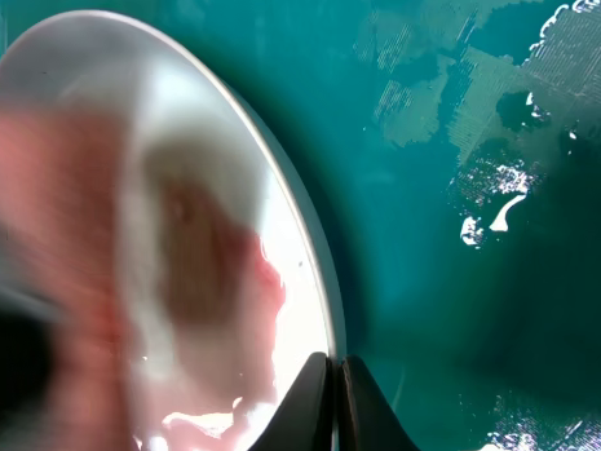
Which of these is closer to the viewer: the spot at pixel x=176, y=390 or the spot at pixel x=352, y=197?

The spot at pixel x=352, y=197

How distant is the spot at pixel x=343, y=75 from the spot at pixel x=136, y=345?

Approximately 0.126 m

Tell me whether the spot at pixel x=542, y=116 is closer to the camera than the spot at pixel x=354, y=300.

Yes

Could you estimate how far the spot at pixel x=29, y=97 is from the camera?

Approximately 0.172 m

